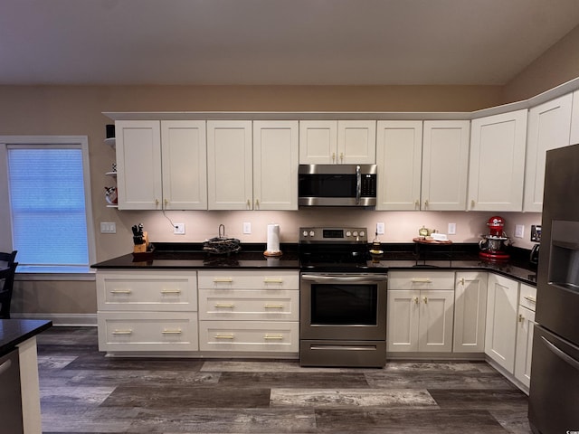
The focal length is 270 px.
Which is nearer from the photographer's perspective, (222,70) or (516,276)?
(516,276)

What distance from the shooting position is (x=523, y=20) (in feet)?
7.25

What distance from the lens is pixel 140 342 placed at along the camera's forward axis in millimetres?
2533

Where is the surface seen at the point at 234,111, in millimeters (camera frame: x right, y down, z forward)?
(-594, -1144, 2938)

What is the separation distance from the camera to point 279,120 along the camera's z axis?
8.96 ft

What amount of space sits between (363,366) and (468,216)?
201cm

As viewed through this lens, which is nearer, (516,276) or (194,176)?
(516,276)

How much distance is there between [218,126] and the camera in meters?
2.74

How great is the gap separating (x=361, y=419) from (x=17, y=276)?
13.0ft

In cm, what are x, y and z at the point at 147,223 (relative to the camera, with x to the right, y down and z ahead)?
(-165, 8, 314)

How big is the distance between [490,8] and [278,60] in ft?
5.84

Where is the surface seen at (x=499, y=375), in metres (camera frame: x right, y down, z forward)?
(1.83, 1.38, 2.35)

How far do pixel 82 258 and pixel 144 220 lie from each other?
3.01ft

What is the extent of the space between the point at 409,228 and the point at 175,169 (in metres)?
2.62

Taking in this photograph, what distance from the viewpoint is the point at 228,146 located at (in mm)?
2760

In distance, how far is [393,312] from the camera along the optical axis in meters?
2.48

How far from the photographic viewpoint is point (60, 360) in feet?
8.37

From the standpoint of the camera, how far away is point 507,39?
7.88ft

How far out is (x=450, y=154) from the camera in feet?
8.94

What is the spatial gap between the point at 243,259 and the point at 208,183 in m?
0.86

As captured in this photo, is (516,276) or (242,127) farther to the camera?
(242,127)
